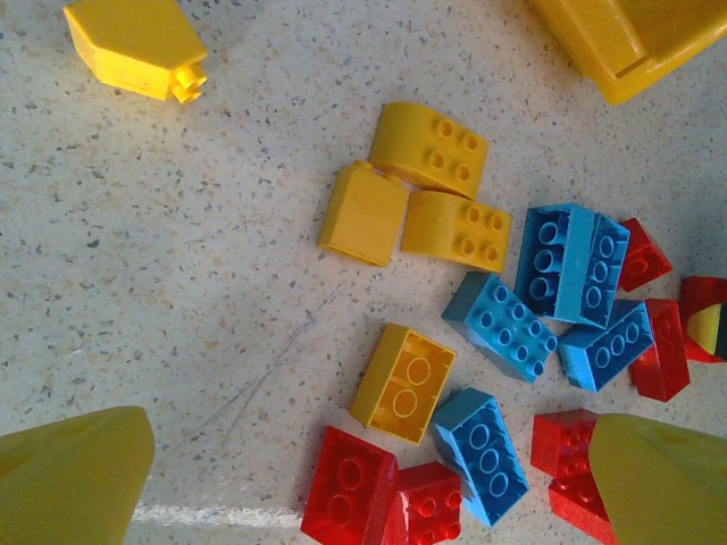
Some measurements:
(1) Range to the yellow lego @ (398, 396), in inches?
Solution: Its depth is about 8.2 in.
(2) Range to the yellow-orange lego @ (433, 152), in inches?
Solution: Its depth is about 8.1 in.
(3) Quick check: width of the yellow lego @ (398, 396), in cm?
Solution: The yellow lego @ (398, 396): about 3.6 cm.
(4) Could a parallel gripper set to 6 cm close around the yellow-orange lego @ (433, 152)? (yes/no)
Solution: Yes.
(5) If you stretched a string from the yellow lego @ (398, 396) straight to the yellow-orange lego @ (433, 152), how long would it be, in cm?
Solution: They're about 11.5 cm apart.
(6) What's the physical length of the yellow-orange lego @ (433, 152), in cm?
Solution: I'd guess 5.8 cm.
